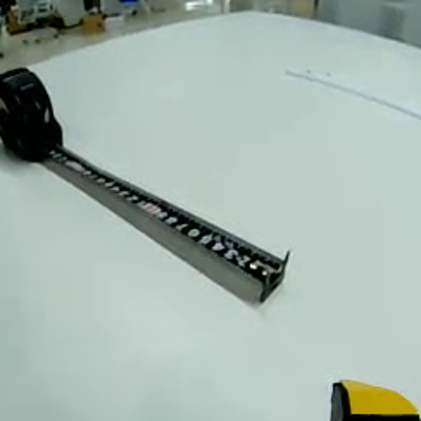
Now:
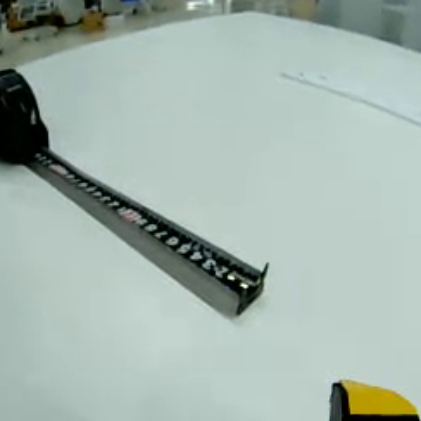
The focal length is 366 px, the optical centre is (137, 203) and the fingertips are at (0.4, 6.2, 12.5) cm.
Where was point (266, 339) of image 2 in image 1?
[288, 325]
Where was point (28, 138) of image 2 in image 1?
[42, 136]
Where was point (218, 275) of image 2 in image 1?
[240, 264]
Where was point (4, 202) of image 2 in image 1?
[19, 199]
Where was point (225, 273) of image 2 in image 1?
[247, 262]
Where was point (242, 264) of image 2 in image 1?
[263, 253]
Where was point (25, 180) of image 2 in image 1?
[40, 177]
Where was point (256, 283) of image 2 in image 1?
[277, 271]
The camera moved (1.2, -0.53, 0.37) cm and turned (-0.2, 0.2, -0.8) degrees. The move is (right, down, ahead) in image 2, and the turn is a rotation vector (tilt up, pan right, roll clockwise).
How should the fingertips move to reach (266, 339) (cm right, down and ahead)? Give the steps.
In image 1: (288, 325)
Lens distortion: too large to triangulate
Estimated depth ≈ 16.6 cm
Right of the camera ≈ 6.4 cm
Down from the camera ≈ 6.8 cm
From the fingertips = (right, down, depth) - fingertips = (6.4, 6.8, 16.6) - (0.4, 6.2, 12.5) = (6.0, 0.6, 4.1) cm
Is that point where the fingertips would close? no
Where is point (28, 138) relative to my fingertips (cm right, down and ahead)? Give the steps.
In image 1: (42, 136)
Lens distortion: too large to triangulate
Estimated depth ≈ 33.7 cm
Right of the camera ≈ -10.5 cm
Down from the camera ≈ -6.2 cm
From the fingertips = (right, down, depth) - fingertips = (-10.5, -6.2, 33.7) - (0.4, 6.2, 12.5) = (-10.9, -12.4, 21.2) cm
Is that point where the fingertips would close? no
